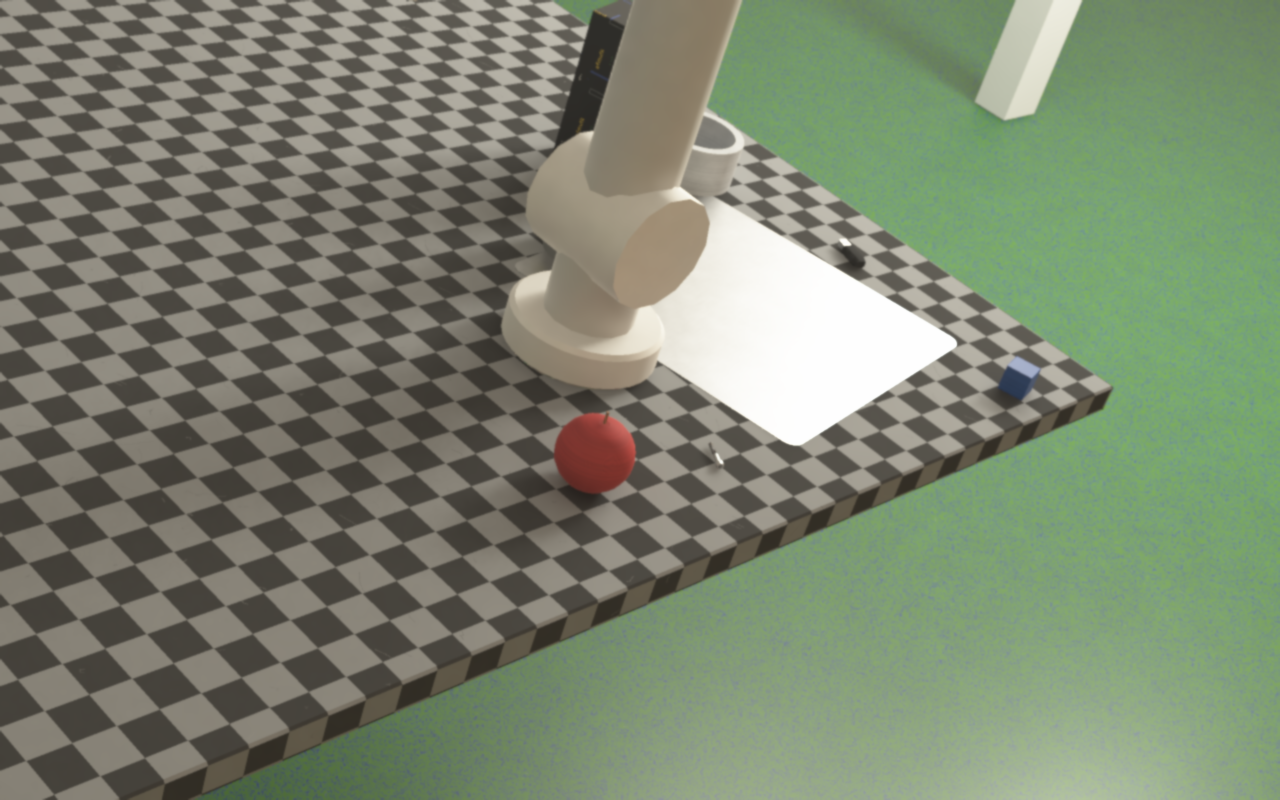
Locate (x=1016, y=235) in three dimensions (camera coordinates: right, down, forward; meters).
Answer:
(0.686, -0.300, 3.700)

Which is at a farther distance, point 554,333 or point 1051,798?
point 1051,798

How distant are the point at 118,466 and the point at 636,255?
43.1cm

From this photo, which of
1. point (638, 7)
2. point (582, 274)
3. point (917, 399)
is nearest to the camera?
point (638, 7)

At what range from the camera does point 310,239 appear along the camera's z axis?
1726mm

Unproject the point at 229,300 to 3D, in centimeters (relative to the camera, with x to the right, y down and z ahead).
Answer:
(-32.6, -7.9, 161.4)

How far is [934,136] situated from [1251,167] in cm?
79.9

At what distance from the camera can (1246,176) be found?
4.26m

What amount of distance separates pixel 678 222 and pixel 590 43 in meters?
0.37

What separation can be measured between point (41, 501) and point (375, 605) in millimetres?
232

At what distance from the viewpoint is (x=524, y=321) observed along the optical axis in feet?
5.40

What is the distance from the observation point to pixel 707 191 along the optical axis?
6.556 ft

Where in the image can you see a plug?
(851,253)

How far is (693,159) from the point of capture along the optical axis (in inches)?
77.73

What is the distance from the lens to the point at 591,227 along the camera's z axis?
158.9 centimetres

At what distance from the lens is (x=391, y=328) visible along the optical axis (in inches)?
64.80

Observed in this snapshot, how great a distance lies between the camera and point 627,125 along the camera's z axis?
5.102 ft

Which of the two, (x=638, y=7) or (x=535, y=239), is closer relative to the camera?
(x=638, y=7)
